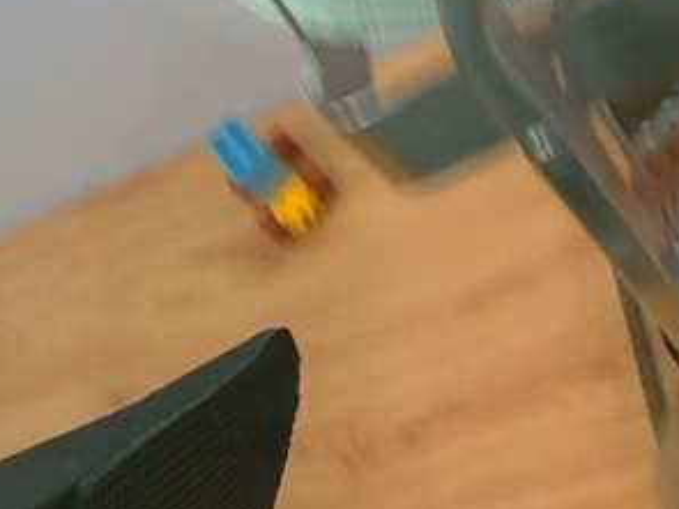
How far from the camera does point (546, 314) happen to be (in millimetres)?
607

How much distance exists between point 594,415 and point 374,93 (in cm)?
38.8

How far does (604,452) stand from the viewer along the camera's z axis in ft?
1.77

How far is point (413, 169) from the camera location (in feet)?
0.73

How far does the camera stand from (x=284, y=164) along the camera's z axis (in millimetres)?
781

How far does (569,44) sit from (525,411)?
0.42 meters

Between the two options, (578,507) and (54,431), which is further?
(54,431)

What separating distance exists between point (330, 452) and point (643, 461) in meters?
0.22

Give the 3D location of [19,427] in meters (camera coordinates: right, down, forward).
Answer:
(-0.248, 0.138, 0.873)

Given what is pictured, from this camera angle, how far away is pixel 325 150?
816 millimetres

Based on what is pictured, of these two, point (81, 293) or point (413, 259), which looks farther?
point (81, 293)

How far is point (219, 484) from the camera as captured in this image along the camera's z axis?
0.393 feet

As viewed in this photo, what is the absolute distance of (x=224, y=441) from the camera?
122 millimetres

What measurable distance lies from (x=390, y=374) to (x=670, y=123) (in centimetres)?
28.1

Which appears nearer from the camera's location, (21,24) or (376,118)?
(376,118)

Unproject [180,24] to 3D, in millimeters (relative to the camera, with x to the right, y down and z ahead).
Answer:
(-119, -181, 818)

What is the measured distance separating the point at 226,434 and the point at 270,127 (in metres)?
0.76

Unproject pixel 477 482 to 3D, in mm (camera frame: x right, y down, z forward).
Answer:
(82, 133, 581)

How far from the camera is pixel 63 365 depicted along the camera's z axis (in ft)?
2.89

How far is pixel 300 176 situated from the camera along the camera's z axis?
77.6cm

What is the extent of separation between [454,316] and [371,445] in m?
0.10

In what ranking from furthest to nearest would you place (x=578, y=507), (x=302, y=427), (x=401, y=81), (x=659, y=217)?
1. (x=302, y=427)
2. (x=578, y=507)
3. (x=659, y=217)
4. (x=401, y=81)

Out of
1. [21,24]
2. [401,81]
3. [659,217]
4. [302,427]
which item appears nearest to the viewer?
[401,81]
